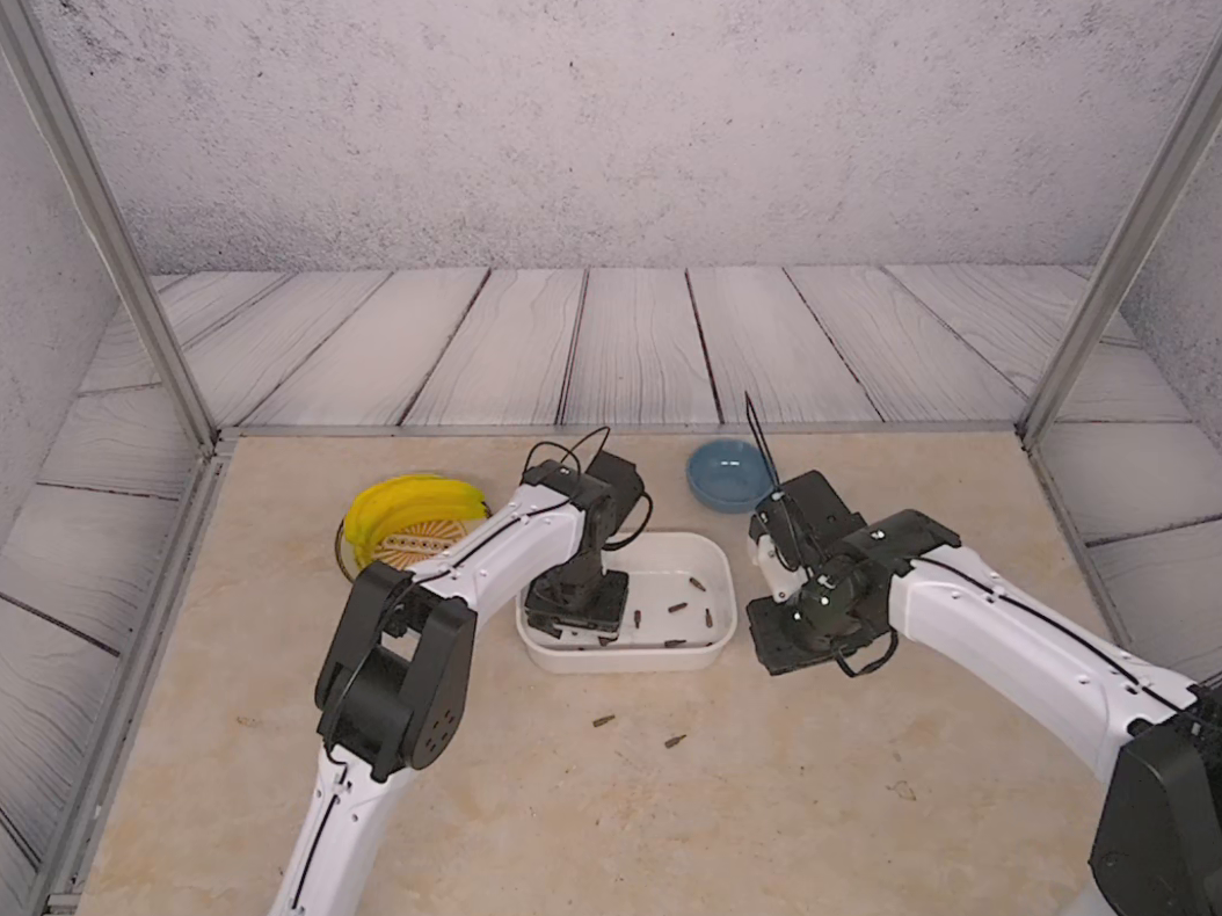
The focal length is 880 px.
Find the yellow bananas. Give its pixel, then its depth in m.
(382, 507), 1.078 m
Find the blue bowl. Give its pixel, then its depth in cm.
(721, 474), 116.5 cm
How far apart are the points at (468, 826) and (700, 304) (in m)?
0.679
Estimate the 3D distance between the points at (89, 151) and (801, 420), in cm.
94.8
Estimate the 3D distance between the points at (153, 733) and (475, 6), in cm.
82.8
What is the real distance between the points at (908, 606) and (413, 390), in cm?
79.9
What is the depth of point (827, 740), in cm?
94.4
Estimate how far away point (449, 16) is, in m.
0.864
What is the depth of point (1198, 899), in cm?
44.7
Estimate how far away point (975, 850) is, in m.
0.868
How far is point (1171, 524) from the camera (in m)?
0.998
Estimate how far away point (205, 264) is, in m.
1.066
